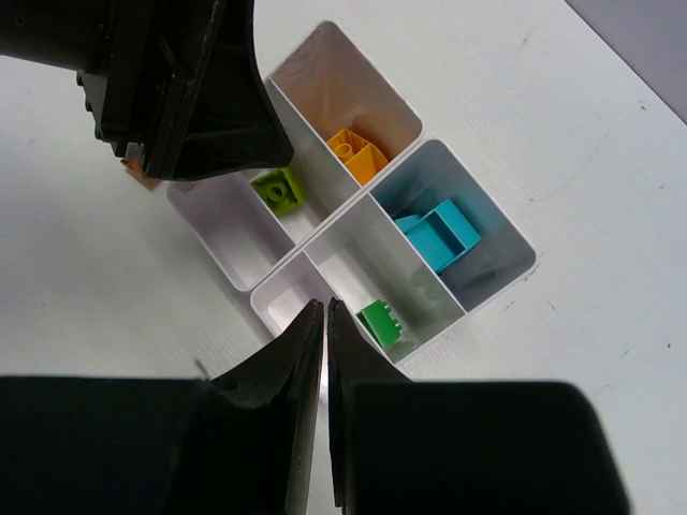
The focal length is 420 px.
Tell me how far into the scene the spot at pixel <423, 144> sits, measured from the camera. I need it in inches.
10 inches or so.
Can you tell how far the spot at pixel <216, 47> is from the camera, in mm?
It's 161 millimeters away.
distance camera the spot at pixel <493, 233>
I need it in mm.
Its depth is about 252 millimeters.
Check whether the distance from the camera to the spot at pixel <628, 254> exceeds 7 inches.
yes
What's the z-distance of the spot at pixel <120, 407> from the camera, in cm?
Roughly 3 centimeters.
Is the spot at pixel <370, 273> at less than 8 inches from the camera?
no
